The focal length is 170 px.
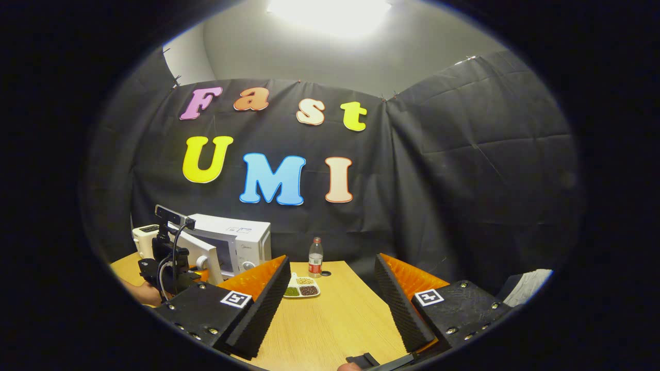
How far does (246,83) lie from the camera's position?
33.11 inches

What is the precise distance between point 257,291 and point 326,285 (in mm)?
596

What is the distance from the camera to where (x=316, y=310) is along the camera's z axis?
0.381m

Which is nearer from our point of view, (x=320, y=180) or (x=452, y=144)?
(x=452, y=144)

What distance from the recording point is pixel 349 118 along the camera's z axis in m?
1.033

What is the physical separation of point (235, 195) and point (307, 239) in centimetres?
47.2

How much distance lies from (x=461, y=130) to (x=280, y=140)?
0.956 m

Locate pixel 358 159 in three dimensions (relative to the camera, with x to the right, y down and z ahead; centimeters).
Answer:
(16.9, -20.9, 100.4)

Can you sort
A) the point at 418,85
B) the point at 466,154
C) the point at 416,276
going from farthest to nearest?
the point at 418,85, the point at 466,154, the point at 416,276

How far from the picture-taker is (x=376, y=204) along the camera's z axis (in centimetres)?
95.6

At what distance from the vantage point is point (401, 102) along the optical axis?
3.132 ft

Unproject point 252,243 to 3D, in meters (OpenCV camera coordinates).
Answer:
(-0.244, 0.192, 0.451)

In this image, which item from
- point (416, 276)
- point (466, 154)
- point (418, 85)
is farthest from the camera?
point (418, 85)

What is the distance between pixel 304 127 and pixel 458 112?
871 millimetres

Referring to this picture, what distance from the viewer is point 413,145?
0.850 meters

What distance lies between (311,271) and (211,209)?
62.7 cm

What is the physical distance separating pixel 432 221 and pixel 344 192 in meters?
0.523

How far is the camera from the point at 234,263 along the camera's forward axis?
44.9 centimetres

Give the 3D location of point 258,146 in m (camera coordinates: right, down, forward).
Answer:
(-0.408, -0.274, 0.838)

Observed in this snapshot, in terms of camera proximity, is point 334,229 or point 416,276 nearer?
point 416,276

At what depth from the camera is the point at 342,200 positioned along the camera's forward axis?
940mm

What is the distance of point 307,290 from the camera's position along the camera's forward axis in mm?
488

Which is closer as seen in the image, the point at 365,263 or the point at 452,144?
the point at 452,144
